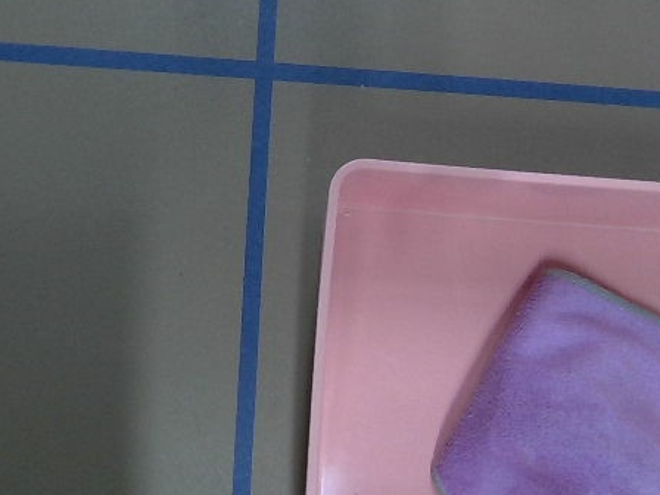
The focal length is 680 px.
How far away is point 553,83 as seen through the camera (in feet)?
1.328

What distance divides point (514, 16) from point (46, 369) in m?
0.333

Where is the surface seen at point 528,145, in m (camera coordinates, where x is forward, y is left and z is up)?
(0.402, -0.115, 0.060)

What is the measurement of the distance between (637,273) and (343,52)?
214 mm

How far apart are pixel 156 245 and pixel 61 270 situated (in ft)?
0.176

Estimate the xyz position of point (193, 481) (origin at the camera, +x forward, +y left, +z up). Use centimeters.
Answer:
(37.5, 7.6, -13.0)

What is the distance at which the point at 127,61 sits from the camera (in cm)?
37.6

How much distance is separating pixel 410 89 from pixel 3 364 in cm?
27.4

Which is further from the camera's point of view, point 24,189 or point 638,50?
point 638,50

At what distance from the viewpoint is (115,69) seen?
37.5cm

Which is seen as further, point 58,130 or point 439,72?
point 439,72

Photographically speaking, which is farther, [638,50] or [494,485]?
[638,50]

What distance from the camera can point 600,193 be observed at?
0.313m

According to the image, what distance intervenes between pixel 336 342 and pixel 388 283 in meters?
0.044

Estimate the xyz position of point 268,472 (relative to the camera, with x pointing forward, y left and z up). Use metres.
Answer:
(0.380, 0.034, -0.126)

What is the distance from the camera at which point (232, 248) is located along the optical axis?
1.248 feet

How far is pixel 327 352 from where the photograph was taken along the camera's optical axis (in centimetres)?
38.3

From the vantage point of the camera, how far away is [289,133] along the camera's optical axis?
38.6cm

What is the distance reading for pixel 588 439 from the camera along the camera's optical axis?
1.234ft

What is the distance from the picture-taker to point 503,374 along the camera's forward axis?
0.379 meters

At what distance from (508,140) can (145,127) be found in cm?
20.9
